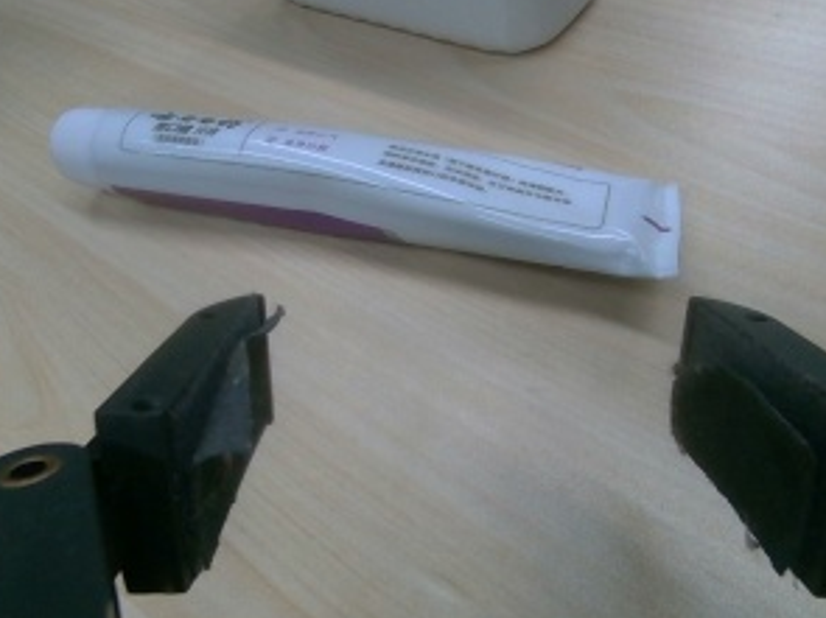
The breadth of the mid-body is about 2.4 cm.
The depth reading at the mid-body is 16.7 cm.
